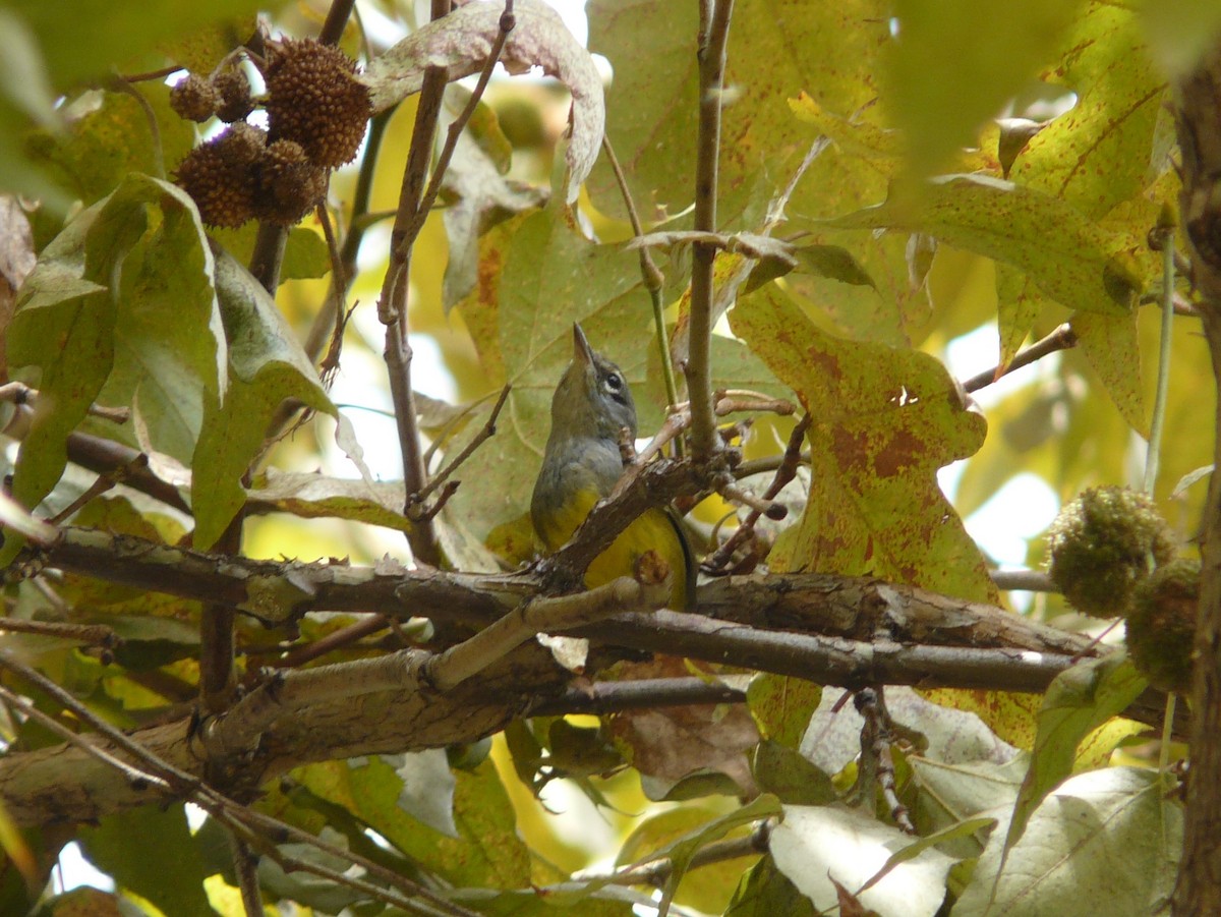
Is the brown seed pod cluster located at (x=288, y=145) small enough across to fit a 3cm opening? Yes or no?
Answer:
No.
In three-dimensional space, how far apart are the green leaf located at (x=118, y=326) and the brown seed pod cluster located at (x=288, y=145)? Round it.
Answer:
About 6cm.
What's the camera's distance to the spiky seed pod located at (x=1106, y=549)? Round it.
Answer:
About 40cm.
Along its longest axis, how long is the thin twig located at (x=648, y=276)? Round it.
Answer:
About 8cm.
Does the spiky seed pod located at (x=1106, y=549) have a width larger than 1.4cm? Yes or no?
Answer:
Yes.
